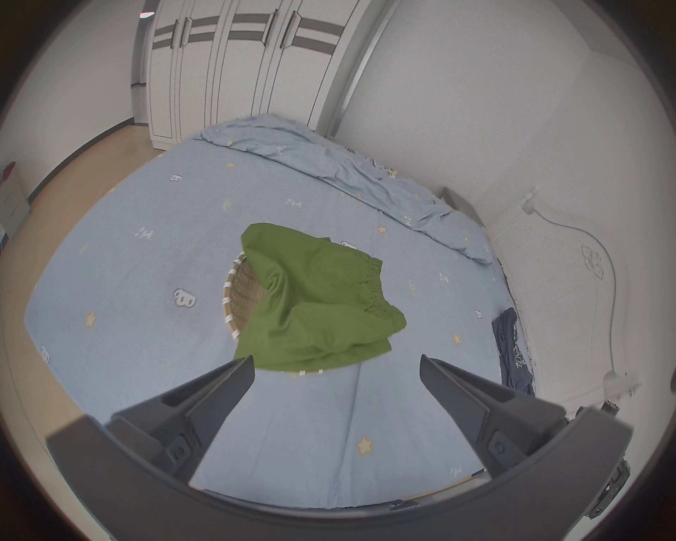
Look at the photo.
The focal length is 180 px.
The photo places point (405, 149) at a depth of 1361 mm.
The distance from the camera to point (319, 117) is 900 mm.
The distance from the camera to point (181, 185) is 430 mm.
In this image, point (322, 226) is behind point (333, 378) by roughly 222 mm.
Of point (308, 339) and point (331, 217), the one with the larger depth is point (331, 217).
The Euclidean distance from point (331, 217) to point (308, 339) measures 438 mm.
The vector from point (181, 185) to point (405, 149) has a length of 1632 mm.
